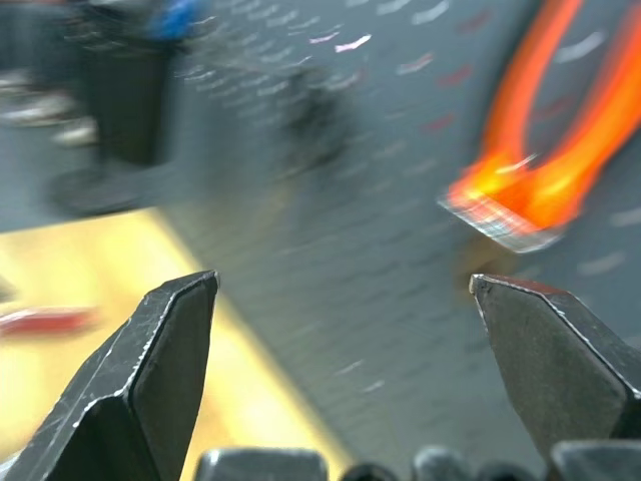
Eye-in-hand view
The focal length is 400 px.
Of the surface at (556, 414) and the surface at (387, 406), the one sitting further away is the surface at (387, 406).
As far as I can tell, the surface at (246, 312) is forty-four centimetres from the camera.
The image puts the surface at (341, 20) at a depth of twenty-four centimetres.
